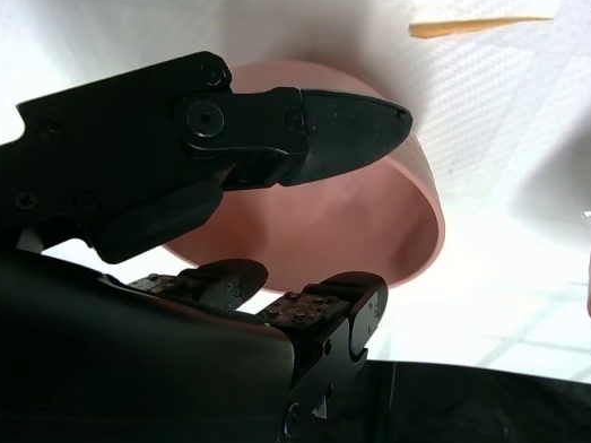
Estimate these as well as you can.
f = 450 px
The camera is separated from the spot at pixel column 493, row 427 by 74.6 centimeters.
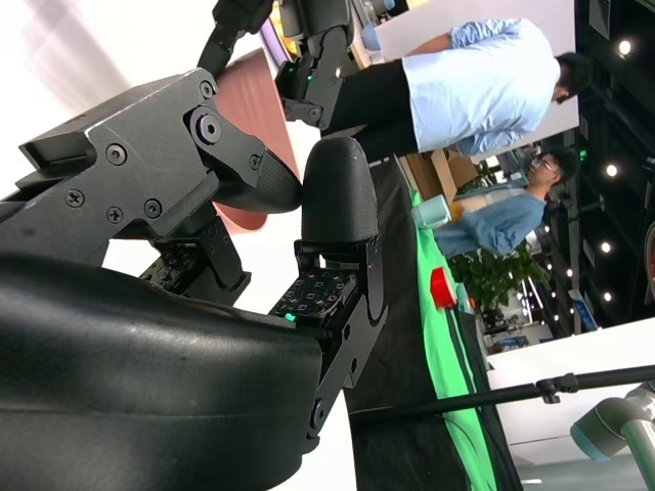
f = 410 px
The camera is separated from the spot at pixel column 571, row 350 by 197.1 centimeters.
